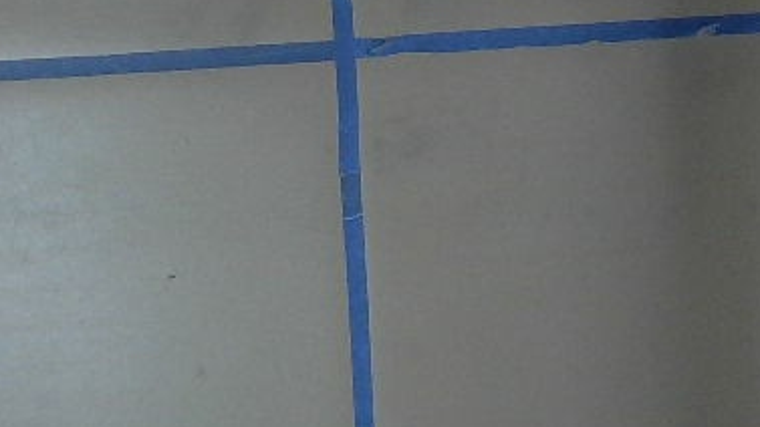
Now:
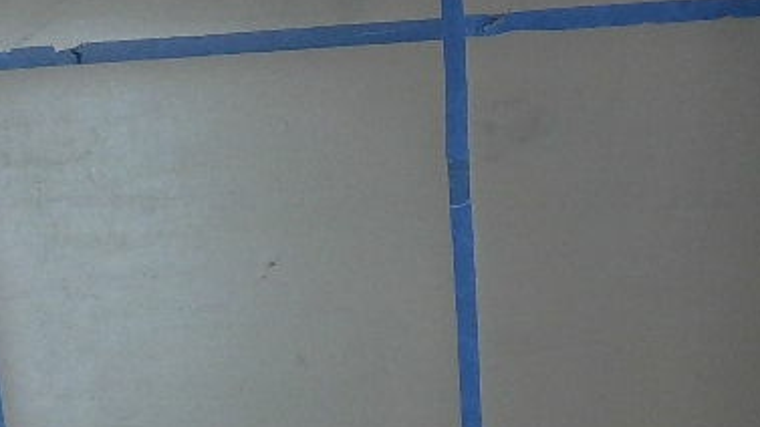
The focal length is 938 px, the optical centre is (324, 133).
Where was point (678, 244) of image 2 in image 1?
[553, 252]
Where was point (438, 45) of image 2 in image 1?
[331, 65]
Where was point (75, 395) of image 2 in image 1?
out of view
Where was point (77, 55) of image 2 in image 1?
out of view
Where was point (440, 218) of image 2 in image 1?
[333, 230]
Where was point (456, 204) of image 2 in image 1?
[348, 216]
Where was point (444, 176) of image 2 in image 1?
[337, 189]
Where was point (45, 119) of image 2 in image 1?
out of view
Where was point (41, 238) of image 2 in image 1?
out of view
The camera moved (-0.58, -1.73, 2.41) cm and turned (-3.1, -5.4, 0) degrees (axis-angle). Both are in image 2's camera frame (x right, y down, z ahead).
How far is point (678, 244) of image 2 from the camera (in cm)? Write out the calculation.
Match in image 1: (553, 252)
Lens distortion: small
Without the rotation = (553, 252) rotated by (3.1, 5.4, 0) degrees = (648, 203)
Shift in y = 203 - 244 = -41 px
Pixels from centre = 203 - 133 = 70 px
Depth = (focal length * move down - pixels from centre * move ahead) / shift = (938 * (-1.73) - 70 * 2.41) / (-41) = (-1622.74 - 168.7) / (-41) = -1791.44 / (-41) = 43.7 cm
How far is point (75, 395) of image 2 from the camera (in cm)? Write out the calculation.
Match in image 1: out of view, so can't triangulate
Depth: about 48.2 cm
